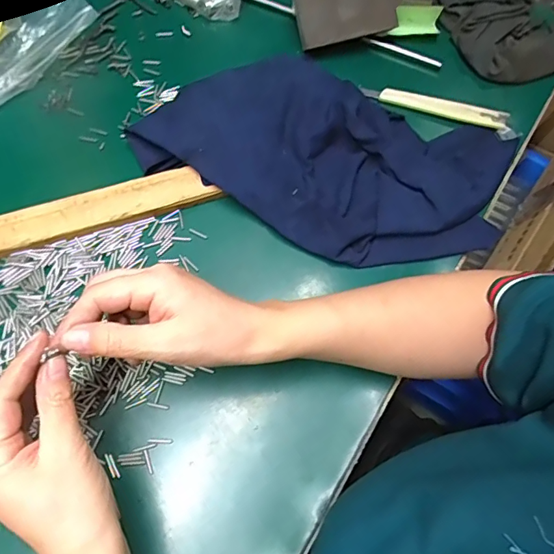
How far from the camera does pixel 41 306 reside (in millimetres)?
372

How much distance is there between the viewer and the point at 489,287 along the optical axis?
0.323m

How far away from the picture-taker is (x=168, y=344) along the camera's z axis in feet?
0.899

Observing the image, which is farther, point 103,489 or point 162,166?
point 162,166

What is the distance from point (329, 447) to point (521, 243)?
42.6cm

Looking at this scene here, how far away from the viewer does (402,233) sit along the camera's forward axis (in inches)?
15.89

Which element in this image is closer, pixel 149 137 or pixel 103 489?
pixel 103 489

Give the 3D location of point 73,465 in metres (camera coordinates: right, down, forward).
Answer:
(-0.112, 0.104, 0.255)

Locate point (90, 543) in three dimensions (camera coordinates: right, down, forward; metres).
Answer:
(-0.100, 0.143, 0.247)

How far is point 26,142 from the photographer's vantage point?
437mm

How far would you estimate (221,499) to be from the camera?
32.9 centimetres

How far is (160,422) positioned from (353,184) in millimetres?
255

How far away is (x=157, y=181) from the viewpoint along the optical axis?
0.410 metres

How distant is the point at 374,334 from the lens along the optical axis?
0.317m

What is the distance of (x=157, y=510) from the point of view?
12.78 inches

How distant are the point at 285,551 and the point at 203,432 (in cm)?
9.8

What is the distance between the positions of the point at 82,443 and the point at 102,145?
11.22 inches

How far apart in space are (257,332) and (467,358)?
15.3 centimetres

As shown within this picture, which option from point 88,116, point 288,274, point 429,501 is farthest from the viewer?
point 88,116

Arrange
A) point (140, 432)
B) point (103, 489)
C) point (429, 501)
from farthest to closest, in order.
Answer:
1. point (140, 432)
2. point (103, 489)
3. point (429, 501)

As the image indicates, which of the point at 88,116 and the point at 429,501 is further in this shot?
the point at 88,116

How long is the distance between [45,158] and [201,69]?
18.0 cm

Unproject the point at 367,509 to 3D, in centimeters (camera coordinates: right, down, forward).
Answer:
(5.0, 12.7, 25.4)
